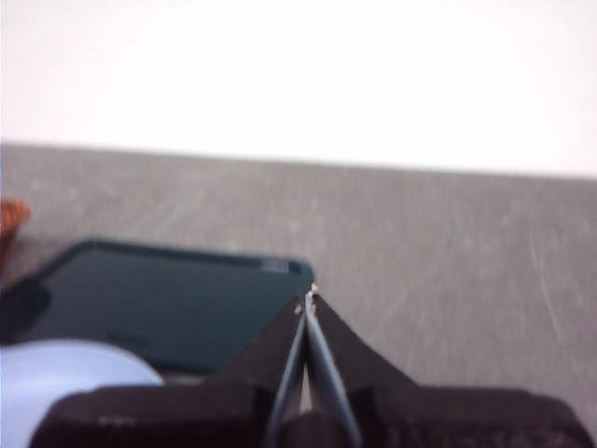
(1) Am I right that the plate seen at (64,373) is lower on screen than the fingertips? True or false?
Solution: True.
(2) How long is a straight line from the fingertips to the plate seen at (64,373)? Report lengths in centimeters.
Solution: 22.6
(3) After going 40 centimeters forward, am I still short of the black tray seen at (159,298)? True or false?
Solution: False.
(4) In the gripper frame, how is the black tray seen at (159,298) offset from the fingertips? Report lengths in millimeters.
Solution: left 133, down 129, forward 226
